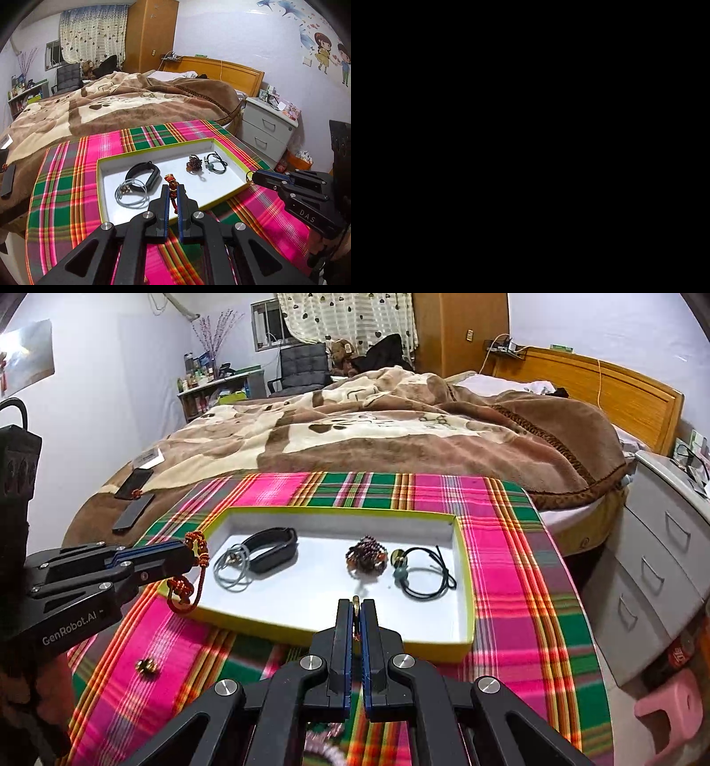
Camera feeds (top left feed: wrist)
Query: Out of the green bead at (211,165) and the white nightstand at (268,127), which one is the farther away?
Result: white nightstand
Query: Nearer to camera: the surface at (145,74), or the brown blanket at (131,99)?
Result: brown blanket at (131,99)
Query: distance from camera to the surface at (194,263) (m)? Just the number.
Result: 0.137
